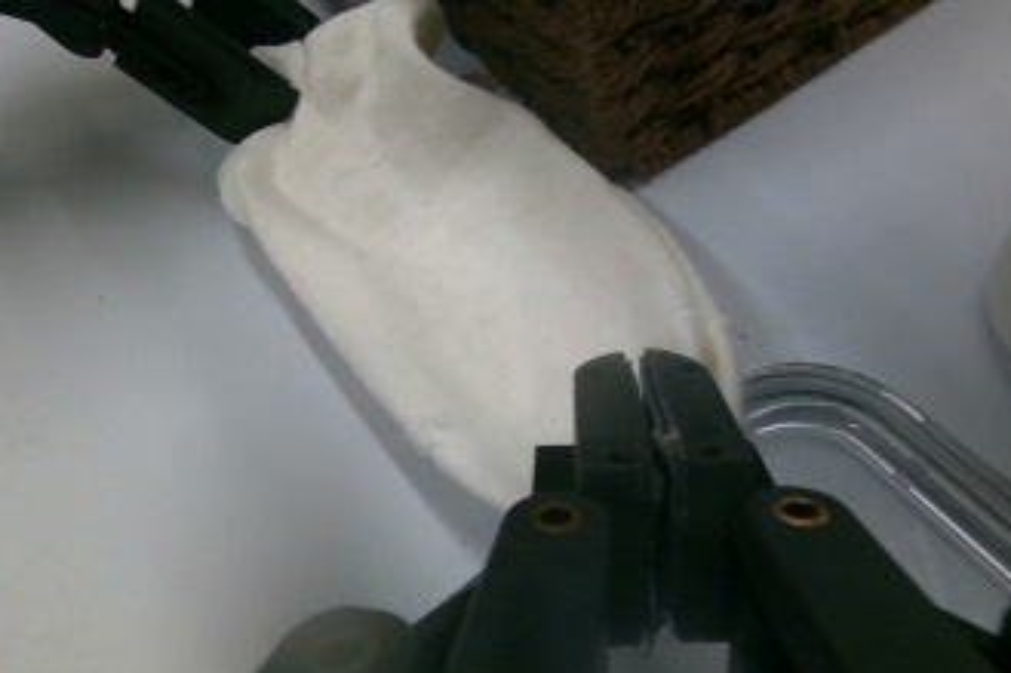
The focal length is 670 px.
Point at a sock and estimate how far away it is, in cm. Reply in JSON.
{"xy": [465, 262], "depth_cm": 15.2}
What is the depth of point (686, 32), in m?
0.153
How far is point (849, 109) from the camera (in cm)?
18.4
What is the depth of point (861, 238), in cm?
16.4
